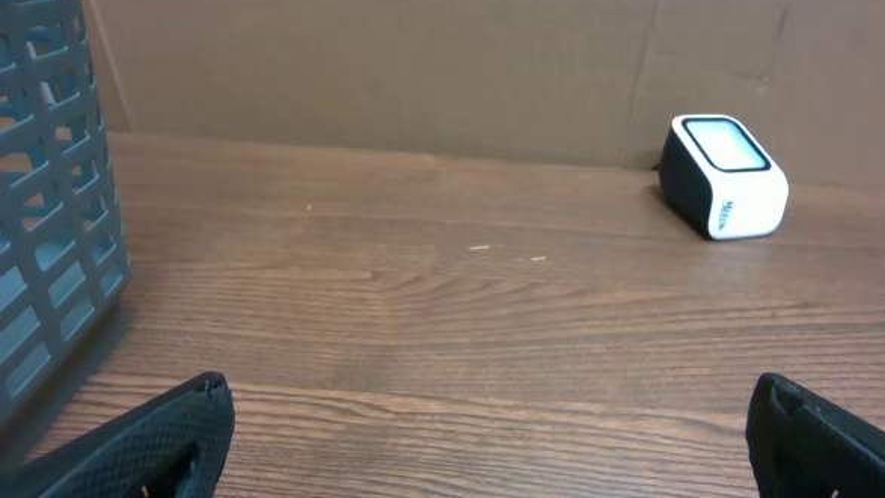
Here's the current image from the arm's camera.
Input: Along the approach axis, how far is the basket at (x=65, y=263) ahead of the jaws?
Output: Approx. 5.9 in.
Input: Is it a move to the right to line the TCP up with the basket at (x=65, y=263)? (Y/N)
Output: N
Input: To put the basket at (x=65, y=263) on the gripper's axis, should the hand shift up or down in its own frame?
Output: Down.
